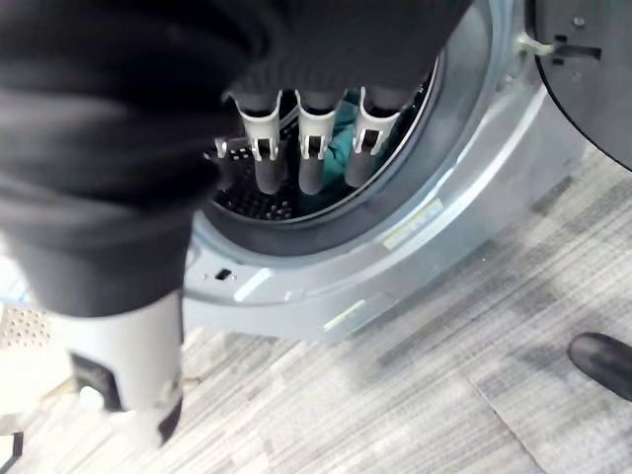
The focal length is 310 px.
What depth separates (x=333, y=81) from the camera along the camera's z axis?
0.237 feet

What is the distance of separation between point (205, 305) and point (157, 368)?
27.2cm

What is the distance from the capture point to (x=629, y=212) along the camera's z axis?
1.466ft

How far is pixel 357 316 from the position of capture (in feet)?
1.751

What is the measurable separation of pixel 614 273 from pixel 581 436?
233mm

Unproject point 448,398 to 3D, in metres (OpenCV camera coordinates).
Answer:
(0.228, 0.235, 0.507)

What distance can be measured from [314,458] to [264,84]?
0.692 metres

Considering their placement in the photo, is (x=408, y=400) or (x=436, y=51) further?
(x=408, y=400)

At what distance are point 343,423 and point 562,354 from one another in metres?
0.378

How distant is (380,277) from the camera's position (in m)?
0.450

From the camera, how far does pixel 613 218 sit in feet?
1.494

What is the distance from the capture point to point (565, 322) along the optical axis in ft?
1.494

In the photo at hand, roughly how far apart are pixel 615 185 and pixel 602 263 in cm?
12.3

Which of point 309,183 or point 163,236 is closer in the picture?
point 163,236

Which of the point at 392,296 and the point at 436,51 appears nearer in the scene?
the point at 436,51

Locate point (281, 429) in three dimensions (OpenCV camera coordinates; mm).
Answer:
(-58, 372, 662)

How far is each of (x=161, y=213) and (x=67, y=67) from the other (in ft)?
0.076

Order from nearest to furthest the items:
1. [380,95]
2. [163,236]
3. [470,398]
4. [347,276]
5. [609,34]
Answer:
[163,236]
[380,95]
[609,34]
[347,276]
[470,398]

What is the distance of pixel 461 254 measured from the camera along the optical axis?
532 mm

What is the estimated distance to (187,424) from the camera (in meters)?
0.820

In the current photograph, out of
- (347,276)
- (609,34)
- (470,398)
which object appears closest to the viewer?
(609,34)

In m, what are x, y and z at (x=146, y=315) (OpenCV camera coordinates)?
(-0.033, 0.012, 0.063)

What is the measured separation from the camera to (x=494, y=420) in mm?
468
